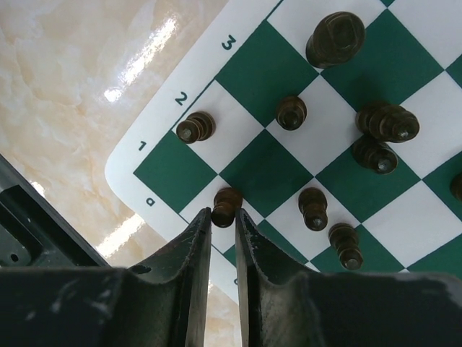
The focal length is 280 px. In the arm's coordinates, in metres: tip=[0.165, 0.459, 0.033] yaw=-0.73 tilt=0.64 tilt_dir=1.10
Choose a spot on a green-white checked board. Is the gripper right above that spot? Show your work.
Green-white checked board: pixel (247, 63)
Spot straight below the gripper: (223, 214)
Error right in the image ≈ 0.008 m
Error up in the image ≈ 0.076 m
Image right, in the arm's axes = (cos(yaw), sin(yaw)) = (cos(-0.73), sin(-0.73)) = (0.745, -0.667)
Image up, in the arm's axes = (-sin(yaw), cos(yaw)) = (0.667, 0.745)
Move = error right · image right + error up · image up = 0.008 · (0.745, -0.667) + 0.076 · (0.667, 0.745) = (0.057, 0.051) m
Goal = tip + move = (0.165, 0.459) + (0.057, 0.051) = (0.222, 0.510) m
Distance to move = √(0.057² + 0.051²) = 0.076 m
Lined up (within 0.02 m)? 0.076 ≥ 0.02, so no
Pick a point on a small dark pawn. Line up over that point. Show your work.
Small dark pawn: pixel (343, 238)
Spot straight below the gripper: (223, 214)
Error right in the image ≈ 0.062 m
Error up in the image ≈ -0.011 m
Image right, in the arm's axes = (cos(yaw), sin(yaw)) = (cos(-0.73), sin(-0.73)) = (0.745, -0.667)
Image up, in the arm's axes = (-sin(yaw), cos(yaw)) = (0.667, 0.745)
Move = error right · image right + error up · image up = 0.062 · (0.745, -0.667) + (-0.011) · (0.667, 0.745) = (0.039, -0.050) m
Goal = tip + move = (0.165, 0.459) + (0.039, -0.050) = (0.204, 0.409) m
Distance to move = √(0.039² + (-0.050)²) = 0.063 m
Already lined up (within 0.02 m)? 0.063 ≥ 0.02, so no
